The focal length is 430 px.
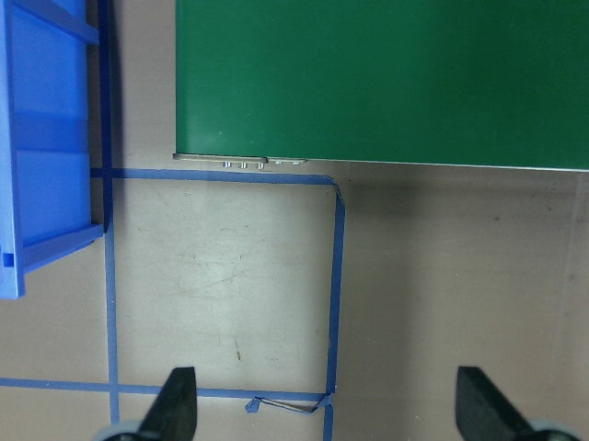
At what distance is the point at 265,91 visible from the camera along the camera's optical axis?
0.352m

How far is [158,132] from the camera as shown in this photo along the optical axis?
1.409 feet

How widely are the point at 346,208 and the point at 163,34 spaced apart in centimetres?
24.8

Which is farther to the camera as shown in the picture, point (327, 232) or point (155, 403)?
point (327, 232)

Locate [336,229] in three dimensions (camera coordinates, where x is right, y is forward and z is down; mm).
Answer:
(41, 442, 7)

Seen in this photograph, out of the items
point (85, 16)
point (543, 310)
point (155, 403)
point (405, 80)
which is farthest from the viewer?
point (543, 310)

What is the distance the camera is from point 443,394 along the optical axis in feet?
1.539

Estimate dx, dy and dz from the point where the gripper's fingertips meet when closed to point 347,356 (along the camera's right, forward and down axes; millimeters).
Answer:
(42, 303, 88)

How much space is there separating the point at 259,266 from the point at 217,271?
44mm

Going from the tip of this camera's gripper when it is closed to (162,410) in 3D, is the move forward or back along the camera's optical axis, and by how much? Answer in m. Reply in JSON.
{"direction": "back", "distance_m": 0.044}

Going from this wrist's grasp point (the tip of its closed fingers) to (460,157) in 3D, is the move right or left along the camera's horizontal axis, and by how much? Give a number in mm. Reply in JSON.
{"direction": "right", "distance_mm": 125}

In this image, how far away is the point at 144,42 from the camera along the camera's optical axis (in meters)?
0.416

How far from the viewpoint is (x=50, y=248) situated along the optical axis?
355 millimetres

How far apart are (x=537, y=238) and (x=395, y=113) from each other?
0.709 ft

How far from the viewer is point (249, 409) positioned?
18.69 inches

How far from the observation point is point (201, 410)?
477 millimetres

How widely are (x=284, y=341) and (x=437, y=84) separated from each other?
297 mm

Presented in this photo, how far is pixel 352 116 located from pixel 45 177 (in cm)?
26.2

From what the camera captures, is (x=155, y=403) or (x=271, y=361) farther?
(x=271, y=361)

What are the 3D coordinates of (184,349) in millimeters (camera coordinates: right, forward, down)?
(-123, 466, 139)

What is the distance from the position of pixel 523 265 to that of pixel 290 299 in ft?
0.808

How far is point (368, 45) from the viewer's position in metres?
0.346

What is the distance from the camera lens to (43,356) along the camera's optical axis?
0.470m

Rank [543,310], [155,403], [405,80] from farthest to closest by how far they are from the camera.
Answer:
[543,310], [405,80], [155,403]

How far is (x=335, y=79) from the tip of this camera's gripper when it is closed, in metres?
0.259

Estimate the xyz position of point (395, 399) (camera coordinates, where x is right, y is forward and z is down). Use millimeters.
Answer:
(108, 471, 196)

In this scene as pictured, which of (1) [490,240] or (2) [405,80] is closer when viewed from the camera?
(2) [405,80]
